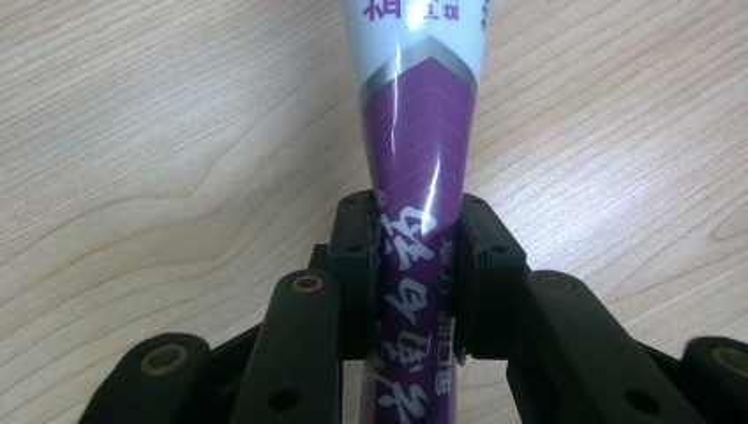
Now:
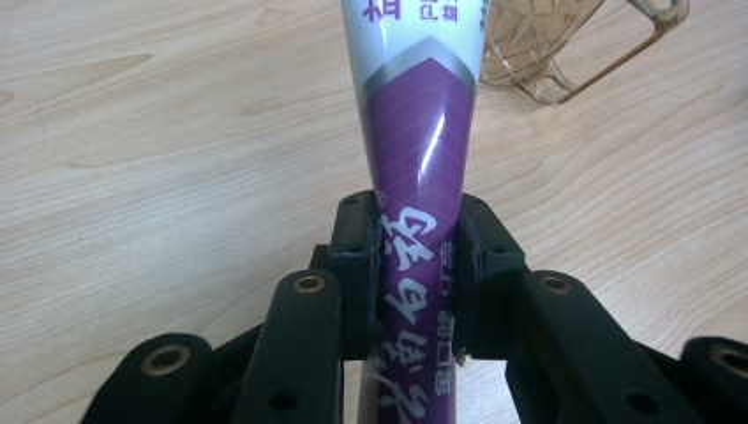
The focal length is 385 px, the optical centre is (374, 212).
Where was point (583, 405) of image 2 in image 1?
on the gripper
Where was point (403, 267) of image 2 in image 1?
moved
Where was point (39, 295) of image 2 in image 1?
[2, 138]
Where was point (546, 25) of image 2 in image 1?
out of view
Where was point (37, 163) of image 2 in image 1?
out of view
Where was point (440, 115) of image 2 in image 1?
moved
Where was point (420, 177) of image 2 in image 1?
moved
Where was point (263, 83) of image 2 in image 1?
out of view
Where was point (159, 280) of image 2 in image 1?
[147, 106]
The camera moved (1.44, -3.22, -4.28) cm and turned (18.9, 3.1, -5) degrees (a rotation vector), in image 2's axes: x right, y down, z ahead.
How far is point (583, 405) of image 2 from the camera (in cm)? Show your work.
Match in image 1: it moves with the camera, so can't triangulate
Depth ≈ 5.0 cm
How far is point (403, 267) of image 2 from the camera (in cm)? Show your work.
Match in image 1: it moved, so can't triangulate
Depth ≈ 8.4 cm
